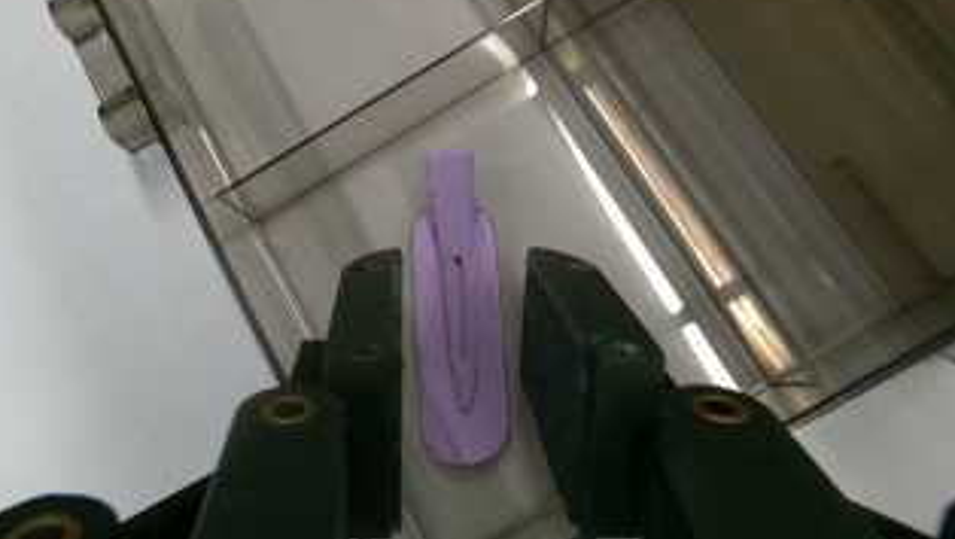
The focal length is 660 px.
Taking its longest dimension, the purple hair clip measures about 2.0 in.
The purple hair clip is at a depth of 3.7 in.
The breadth of the purple hair clip is about 0.5 in.
